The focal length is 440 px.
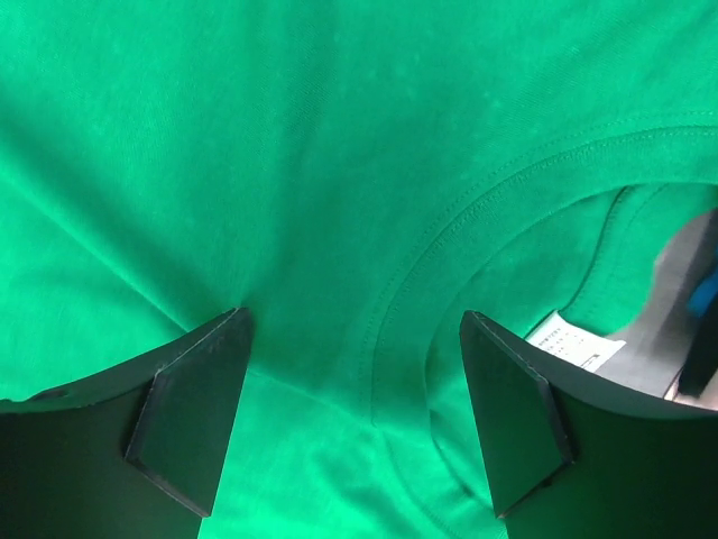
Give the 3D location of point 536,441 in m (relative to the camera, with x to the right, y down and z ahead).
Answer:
(0.035, 0.035, 0.087)

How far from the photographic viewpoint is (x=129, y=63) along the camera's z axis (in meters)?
0.125

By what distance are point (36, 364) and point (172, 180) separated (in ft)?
0.255

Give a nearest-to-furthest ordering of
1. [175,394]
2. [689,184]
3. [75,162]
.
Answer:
[175,394] → [75,162] → [689,184]

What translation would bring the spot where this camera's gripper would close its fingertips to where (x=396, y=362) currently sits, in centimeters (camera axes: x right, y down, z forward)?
(1.6, 1.6, 1.2)

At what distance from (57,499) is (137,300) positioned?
9.1cm

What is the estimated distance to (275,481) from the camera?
0.558 feet

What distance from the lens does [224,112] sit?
132mm

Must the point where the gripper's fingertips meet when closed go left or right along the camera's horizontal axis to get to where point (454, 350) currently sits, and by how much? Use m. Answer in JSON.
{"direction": "right", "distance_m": 0.038}

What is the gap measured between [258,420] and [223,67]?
120 millimetres

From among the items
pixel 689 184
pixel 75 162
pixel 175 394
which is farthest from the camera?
pixel 689 184

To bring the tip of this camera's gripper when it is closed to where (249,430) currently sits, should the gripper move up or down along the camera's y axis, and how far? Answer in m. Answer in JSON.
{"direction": "down", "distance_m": 0.042}

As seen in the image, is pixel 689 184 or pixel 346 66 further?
pixel 689 184

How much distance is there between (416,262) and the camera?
0.151 metres

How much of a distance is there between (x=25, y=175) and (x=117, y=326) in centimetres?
5.3

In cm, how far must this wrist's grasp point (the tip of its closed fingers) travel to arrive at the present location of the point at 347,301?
0.8

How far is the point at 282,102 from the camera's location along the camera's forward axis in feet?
0.436

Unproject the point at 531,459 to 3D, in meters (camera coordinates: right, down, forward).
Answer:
(0.035, 0.039, 0.090)

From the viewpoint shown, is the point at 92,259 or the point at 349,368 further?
the point at 349,368

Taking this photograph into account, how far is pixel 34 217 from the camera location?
5.21 inches

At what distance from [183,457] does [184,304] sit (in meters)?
0.060

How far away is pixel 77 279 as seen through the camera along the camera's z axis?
0.456 ft

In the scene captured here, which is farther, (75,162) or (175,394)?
(75,162)

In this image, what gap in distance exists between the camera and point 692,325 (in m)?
0.178

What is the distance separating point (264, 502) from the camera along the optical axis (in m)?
0.172

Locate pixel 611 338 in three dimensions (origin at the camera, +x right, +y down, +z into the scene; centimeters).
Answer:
(10.0, 2.8, 17.3)

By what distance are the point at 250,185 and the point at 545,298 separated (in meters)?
0.110
